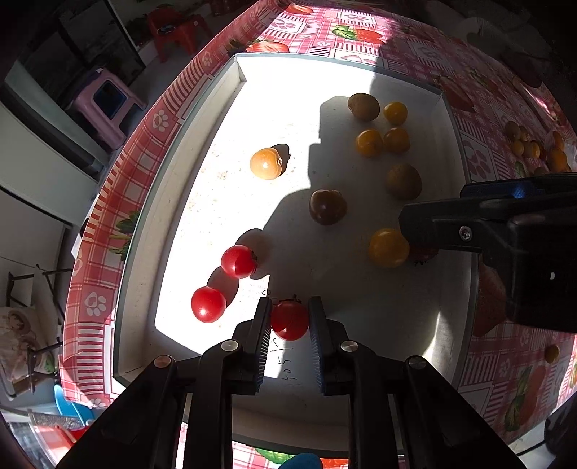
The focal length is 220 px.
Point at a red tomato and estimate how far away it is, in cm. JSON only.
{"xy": [290, 321], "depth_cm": 11.1}
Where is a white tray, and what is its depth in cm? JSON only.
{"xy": [230, 82], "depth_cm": 16.7}
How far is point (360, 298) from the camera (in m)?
0.128
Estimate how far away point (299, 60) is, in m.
0.152
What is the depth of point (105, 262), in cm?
11.7
